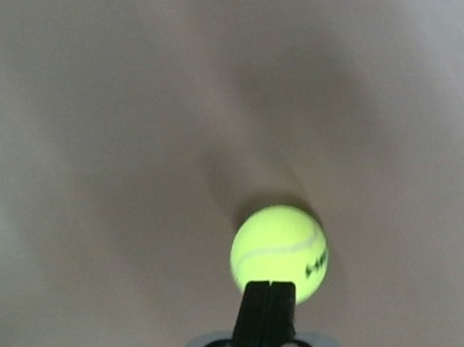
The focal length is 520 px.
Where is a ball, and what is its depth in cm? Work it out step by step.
Location: (280, 254)
Edge pixels: (232, 241), (328, 262)
Span in pixels = √((328 - 232)² + (262 - 241)²) = 98 px
True span ≈ 6.5 cm
Distance = focal length · true span / span in pixels = 520 · 6.5 / 98 = 34.5 cm
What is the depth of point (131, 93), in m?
0.386
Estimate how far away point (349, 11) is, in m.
0.342
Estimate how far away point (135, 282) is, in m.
0.425
